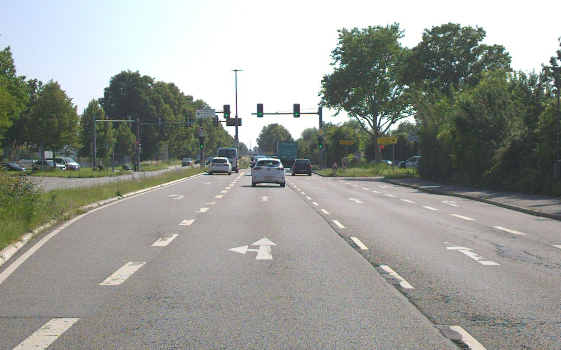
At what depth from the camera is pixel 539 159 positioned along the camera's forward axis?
50998 millimetres

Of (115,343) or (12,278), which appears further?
(12,278)

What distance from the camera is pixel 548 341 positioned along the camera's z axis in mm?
10449

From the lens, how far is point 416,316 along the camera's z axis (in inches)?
467

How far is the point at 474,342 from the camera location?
1021cm

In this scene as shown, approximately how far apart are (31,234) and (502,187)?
32.5 metres

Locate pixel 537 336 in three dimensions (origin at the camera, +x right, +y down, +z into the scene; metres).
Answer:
(2.30, 1.44, 10.78)

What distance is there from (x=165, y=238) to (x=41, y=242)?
2.32 metres

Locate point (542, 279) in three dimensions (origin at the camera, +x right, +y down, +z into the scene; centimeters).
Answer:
(343, 136, 1571)

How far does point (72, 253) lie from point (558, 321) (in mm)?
9248

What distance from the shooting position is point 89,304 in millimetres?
12663

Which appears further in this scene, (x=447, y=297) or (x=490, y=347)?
(x=447, y=297)

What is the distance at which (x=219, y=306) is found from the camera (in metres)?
12.5

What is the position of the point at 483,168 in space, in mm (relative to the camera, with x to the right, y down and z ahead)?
(10612, -361, 62599)

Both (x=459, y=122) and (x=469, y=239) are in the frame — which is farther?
(x=459, y=122)

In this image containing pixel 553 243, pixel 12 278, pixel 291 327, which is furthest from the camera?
pixel 553 243

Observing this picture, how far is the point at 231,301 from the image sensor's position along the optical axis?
1302 cm

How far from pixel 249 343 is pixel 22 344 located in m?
1.94

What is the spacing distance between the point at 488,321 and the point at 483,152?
52.2 m

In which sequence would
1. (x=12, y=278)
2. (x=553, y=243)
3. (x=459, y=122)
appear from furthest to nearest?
(x=459, y=122) → (x=553, y=243) → (x=12, y=278)

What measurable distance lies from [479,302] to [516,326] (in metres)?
1.74

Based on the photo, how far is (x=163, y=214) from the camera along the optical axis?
2891 cm

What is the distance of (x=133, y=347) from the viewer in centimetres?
1001
